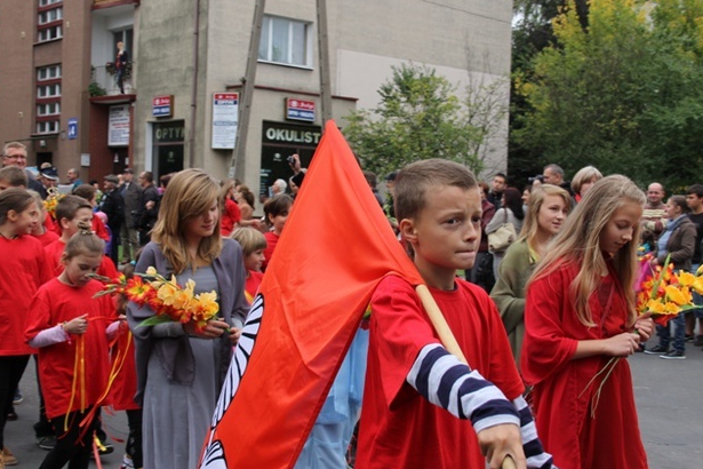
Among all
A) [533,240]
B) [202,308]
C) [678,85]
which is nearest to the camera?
[202,308]

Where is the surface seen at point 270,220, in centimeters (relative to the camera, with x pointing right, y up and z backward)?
(-70, 12, -760)

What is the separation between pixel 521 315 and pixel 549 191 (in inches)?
31.4

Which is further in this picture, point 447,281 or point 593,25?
point 593,25

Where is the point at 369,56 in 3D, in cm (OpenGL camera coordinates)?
(58, 559, -2799)

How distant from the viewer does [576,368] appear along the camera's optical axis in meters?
3.65

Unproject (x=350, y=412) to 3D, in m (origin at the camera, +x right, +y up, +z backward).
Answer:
(-0.01, -1.09, -5.43)

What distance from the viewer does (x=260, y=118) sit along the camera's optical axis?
83.3ft

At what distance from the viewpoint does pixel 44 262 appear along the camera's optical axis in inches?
257

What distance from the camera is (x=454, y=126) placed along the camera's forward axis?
85.4ft

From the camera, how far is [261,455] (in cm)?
270

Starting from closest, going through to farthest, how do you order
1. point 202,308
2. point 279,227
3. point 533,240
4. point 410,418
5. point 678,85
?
point 410,418, point 202,308, point 533,240, point 279,227, point 678,85

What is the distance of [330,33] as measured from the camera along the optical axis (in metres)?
27.0

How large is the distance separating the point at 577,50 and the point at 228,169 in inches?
467

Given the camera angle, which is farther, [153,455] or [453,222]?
[153,455]

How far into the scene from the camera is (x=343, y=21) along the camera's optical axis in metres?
27.3

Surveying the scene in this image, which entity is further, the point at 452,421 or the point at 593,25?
the point at 593,25

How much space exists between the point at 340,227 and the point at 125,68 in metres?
26.4

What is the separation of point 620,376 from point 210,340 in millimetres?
2038

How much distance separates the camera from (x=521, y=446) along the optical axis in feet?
6.71

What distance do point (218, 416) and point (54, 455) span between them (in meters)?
2.61

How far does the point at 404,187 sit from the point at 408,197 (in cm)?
4

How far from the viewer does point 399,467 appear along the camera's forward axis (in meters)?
2.63
